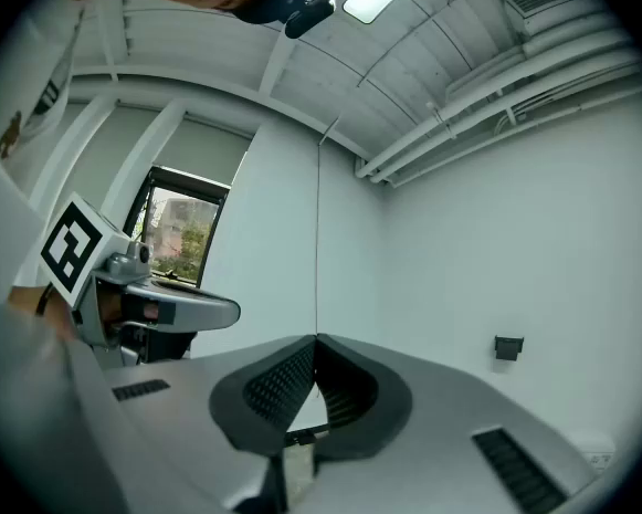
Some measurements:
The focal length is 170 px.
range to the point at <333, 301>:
1.37 metres.
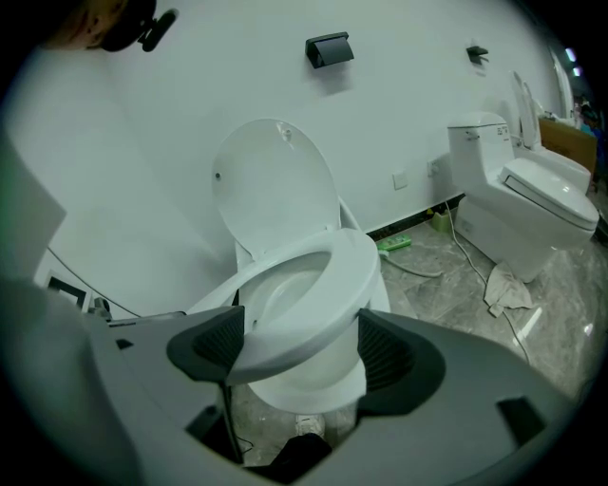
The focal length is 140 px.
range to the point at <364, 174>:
0.67 metres.
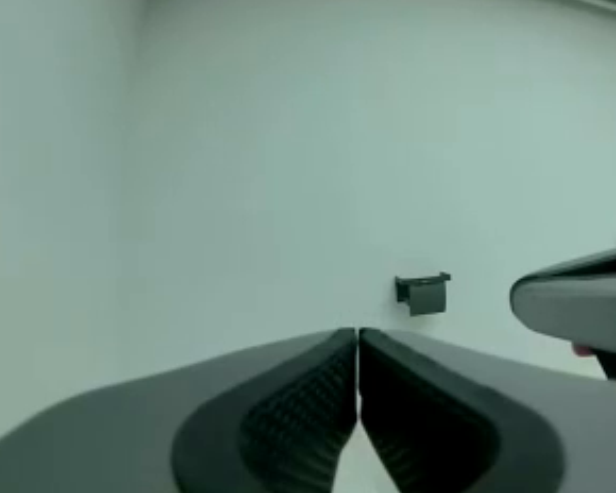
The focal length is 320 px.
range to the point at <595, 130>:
1.11 metres.
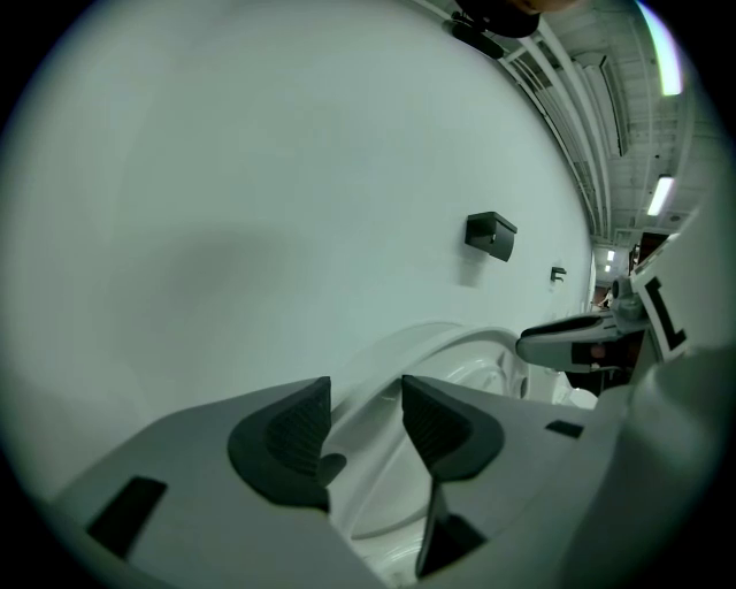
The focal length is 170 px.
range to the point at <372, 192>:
0.40 metres.
